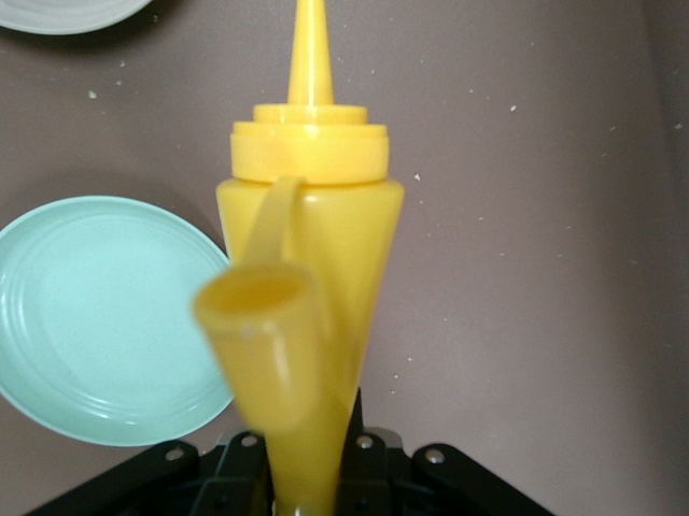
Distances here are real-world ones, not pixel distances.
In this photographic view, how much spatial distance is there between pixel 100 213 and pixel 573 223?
1.205 ft

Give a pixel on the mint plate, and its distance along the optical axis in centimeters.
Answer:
(98, 323), 32.3 centimeters

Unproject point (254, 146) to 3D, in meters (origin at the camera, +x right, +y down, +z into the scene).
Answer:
(-0.022, -0.027, 0.097)

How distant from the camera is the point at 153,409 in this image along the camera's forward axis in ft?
1.12

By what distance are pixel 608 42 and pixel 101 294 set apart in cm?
42.9

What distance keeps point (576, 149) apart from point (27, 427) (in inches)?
19.91

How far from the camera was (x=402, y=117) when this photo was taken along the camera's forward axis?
0.31 m

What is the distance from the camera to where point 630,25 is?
0.31 m

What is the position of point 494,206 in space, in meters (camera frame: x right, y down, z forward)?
(0.119, -0.043, 0.335)

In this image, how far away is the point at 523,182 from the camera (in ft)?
1.09

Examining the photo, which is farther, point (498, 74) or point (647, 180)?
point (647, 180)

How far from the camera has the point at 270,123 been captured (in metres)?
0.10

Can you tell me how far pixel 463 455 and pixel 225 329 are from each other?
72 millimetres

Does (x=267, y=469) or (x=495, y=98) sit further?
(x=495, y=98)

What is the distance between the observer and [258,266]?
0.09 metres

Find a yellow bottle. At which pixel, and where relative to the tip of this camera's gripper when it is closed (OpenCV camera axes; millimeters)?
(307,280), offset (2, -55, -69)

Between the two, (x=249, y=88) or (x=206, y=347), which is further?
(x=206, y=347)

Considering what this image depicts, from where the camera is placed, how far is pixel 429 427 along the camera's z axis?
1.259ft

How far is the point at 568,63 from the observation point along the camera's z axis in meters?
0.31
